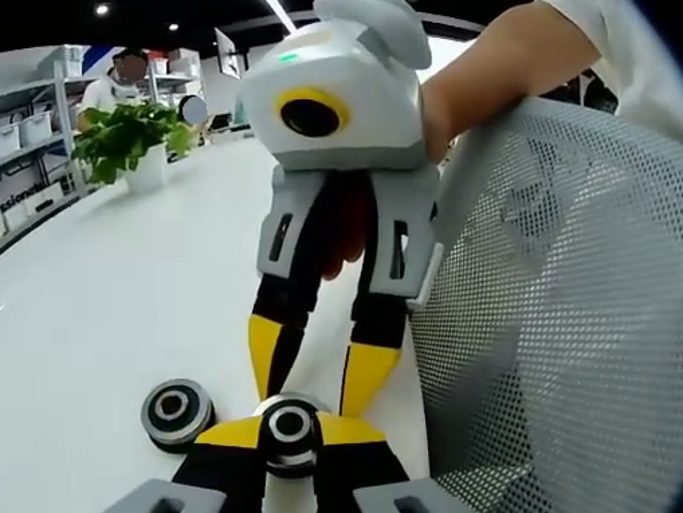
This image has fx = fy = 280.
**Question:** Give the 3D distance separating the point at 132,149 and the point at 456,216. Answer in centimeters. Leave out the unit.
**Answer:** 75.3

**Question:** Give the 3D distance separating the point at 110,425 and the point at 397,367. Answer in centimeters. Leave out the unit.
**Answer:** 19.2

**Question:** Give the 3D distance separating the point at 165,395 and the point at 106,280. Answer in centimeters. Leave out the unit.
**Answer:** 24.0

**Question:** How far does the camera sit from the point at 397,367 (centimeters)? Leave out the unit.
**Answer:** 16.8

**Question:** what is distance of the point at 285,110 to the camera
Answer in centimeters. Leave out the unit.
**Answer:** 9.8

**Question:** Tell me the distance from the viewpoint to the point at 132,149. Answer in centimeters. Leave out the unit.
**Answer:** 55.5

**Question:** Please verify whether the lens is less than 4 cm from the point at 110,425.
**Answer:** No

**Question:** Can you tell how far the point at 165,395 is from the camera (centimeters)? Leave out the unit.
**Answer:** 12.0

